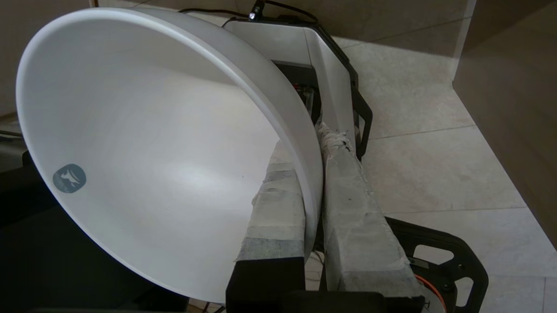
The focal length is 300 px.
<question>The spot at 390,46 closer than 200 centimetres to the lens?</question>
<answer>Yes.</answer>
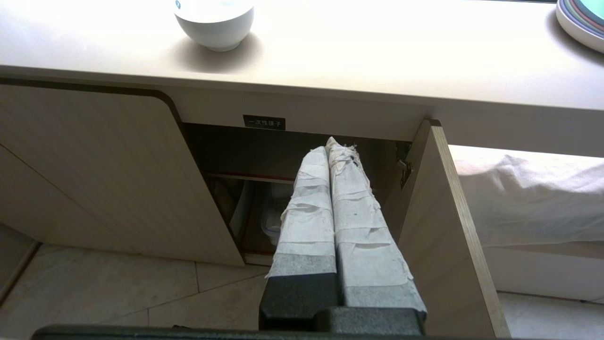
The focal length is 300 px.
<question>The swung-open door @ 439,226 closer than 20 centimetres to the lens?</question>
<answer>No.</answer>
